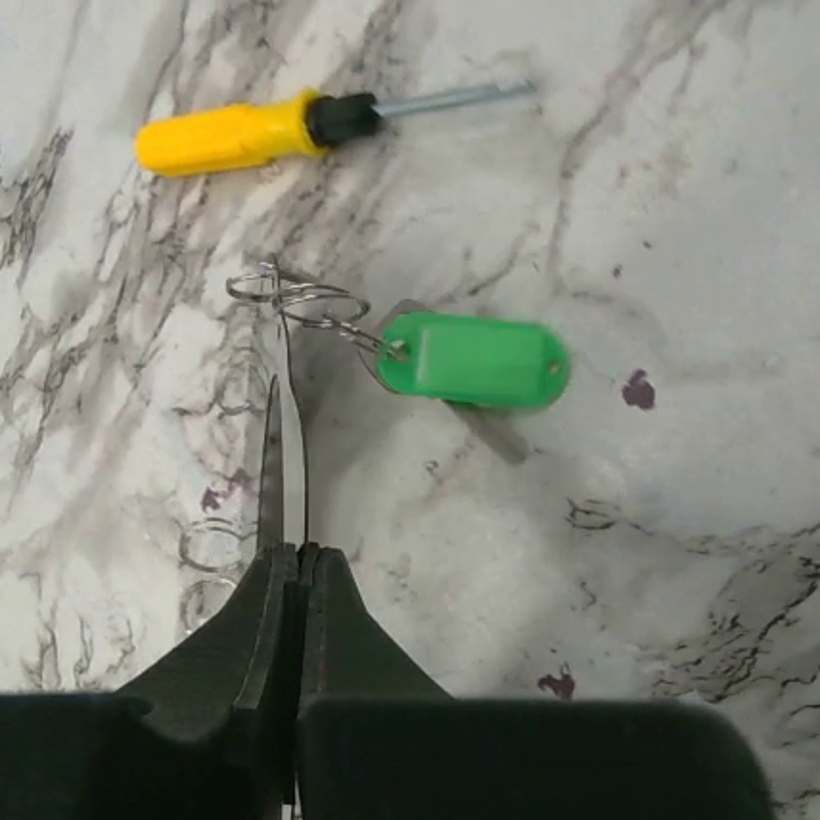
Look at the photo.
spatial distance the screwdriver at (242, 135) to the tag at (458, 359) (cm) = 10.8
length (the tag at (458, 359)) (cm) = 4.4
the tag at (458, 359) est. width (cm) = 2.1
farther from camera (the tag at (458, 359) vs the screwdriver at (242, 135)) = screwdriver
